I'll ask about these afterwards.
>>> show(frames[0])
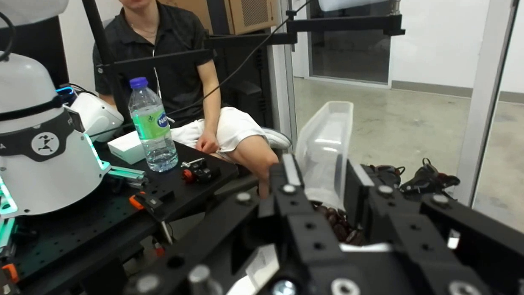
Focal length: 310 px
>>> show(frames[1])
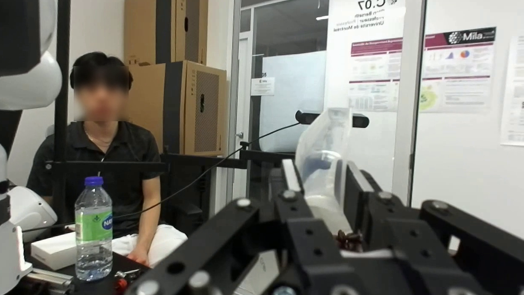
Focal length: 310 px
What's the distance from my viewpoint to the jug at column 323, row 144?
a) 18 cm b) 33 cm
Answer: a) 18 cm
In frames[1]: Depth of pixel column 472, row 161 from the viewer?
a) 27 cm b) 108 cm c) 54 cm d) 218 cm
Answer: d) 218 cm
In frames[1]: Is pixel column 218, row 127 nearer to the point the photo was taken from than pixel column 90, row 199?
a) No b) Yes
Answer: a) No
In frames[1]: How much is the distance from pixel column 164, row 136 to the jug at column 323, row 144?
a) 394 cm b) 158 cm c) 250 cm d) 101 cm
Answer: c) 250 cm
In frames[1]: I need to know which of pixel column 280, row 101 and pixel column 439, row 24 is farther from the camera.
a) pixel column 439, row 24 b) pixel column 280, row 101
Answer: b) pixel column 280, row 101
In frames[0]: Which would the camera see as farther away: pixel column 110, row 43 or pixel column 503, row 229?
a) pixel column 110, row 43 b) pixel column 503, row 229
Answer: a) pixel column 110, row 43
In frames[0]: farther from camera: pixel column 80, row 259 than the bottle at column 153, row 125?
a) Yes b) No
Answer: b) No
